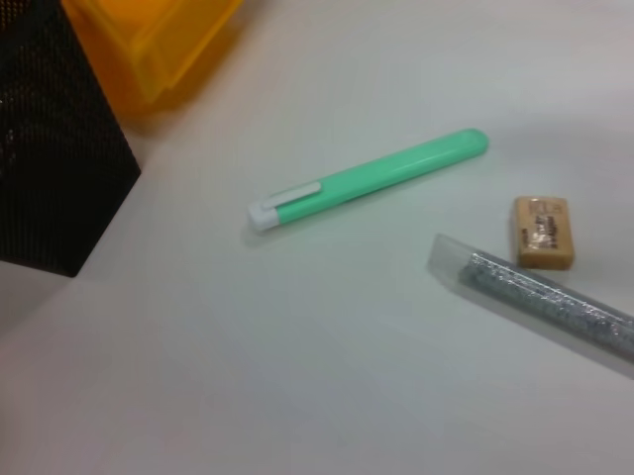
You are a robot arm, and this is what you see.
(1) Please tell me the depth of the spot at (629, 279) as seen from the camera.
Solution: 0.258 m.
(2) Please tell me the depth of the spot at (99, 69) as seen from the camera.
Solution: 0.290 m.
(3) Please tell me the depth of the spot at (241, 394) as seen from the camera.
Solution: 0.243 m.
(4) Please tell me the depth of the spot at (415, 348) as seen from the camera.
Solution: 0.248 m.
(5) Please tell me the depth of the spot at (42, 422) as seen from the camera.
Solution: 0.244 m.
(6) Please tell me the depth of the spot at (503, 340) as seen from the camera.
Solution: 0.247 m.
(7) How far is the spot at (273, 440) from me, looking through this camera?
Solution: 0.231 m.
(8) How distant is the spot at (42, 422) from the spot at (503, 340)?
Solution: 0.189 m.
